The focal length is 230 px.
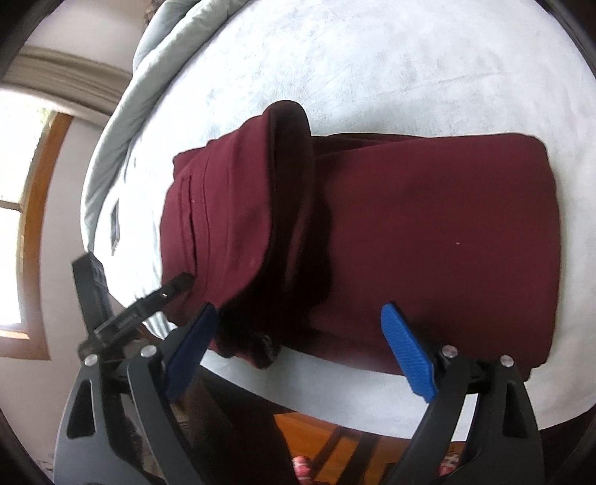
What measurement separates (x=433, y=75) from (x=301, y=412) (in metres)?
0.384

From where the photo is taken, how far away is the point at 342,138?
19.0 centimetres

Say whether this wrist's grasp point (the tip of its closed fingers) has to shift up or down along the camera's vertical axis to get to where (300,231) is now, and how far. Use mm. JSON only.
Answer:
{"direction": "up", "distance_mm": 46}

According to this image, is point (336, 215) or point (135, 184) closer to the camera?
point (336, 215)

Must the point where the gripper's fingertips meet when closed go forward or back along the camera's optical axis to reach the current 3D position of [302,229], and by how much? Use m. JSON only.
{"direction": "forward", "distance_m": 0.030}

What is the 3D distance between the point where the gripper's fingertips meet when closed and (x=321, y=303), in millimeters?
49

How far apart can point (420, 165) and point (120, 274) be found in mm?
636

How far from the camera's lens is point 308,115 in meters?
0.235

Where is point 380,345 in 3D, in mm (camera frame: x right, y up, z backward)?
(62, -77, -154)

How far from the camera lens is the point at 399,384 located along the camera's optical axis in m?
0.153

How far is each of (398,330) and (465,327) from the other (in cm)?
7.6

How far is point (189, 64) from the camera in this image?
49.1 cm

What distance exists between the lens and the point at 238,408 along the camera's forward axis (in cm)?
28.0

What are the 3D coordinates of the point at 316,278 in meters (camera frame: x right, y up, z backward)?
(0.013, -0.026, -0.177)

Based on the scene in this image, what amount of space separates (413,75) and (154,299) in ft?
1.151

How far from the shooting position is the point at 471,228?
0.122m

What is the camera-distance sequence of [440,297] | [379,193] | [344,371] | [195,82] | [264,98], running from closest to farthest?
[440,297], [379,193], [344,371], [264,98], [195,82]

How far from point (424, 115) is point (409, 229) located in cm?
11.7

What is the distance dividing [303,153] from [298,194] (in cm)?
3.2

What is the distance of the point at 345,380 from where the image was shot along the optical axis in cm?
17.8

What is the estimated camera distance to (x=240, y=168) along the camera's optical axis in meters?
0.153

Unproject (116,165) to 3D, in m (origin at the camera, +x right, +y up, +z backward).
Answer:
(-0.614, 0.266, -0.560)

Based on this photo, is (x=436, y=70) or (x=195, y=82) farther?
(x=195, y=82)

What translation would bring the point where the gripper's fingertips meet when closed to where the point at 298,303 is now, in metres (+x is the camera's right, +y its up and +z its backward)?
(-0.001, -0.011, -0.053)

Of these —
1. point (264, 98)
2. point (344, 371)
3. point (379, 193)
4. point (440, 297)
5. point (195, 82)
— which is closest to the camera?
point (440, 297)

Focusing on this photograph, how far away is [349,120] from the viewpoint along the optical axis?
20.6 centimetres

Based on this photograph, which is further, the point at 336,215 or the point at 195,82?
the point at 195,82
